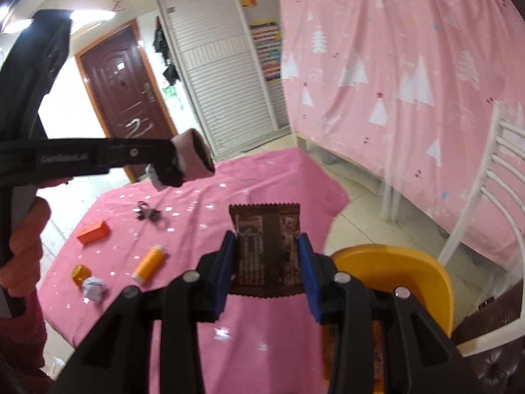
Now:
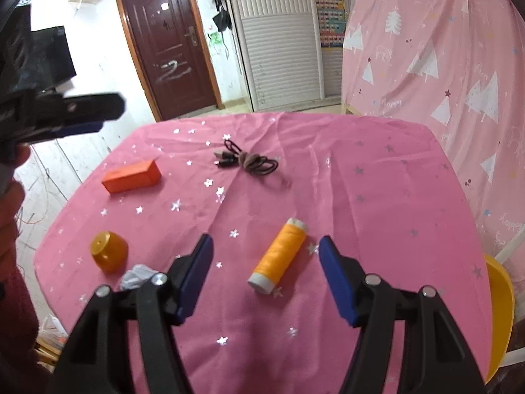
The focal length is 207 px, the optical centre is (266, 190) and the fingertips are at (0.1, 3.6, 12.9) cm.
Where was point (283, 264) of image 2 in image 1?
[147, 268]
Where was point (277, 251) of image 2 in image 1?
[144, 262]
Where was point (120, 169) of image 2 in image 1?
[87, 228]
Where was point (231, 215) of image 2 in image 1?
[138, 247]
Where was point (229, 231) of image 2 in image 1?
[134, 256]
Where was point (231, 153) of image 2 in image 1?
[141, 210]
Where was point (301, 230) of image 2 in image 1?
[159, 250]
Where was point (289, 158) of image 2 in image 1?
[174, 207]
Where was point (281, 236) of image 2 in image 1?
[148, 254]
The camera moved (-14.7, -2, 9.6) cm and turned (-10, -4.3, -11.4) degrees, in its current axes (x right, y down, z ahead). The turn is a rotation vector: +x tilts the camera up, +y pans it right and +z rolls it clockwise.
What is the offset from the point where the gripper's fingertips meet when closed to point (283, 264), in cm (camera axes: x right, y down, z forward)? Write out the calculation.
Match in image 1: (147, 268)
Lens distortion: too large to triangulate
Estimated depth ≈ 12.7 cm
Right of the camera ≈ 1.1 cm
Down from the camera ≈ 4.8 cm
From the fingertips = (right, down, depth) − fingertips = (1.1, 4.8, 12.7) − (0.1, 3.6, 12.9) = (1.0, 1.2, -0.2) cm
Between the fingers? maybe
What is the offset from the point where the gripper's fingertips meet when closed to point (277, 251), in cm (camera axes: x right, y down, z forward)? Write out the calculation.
Match in image 1: (144, 262)
Lens distortion: too large to triangulate
Estimated depth ≈ 13.1 cm
Right of the camera = (x − centre x) × depth / focal length = (277 − 266) × 13.1 / 207 = 0.7 cm
Down from the camera = (y − centre y) × depth / focal length = (251 − 190) × 13.1 / 207 = 3.9 cm
From the fingertips = (right, down, depth) − fingertips = (0.7, 3.9, 13.1) − (0.1, 3.6, 12.9) = (0.6, 0.3, 0.2) cm
Between the fingers? yes
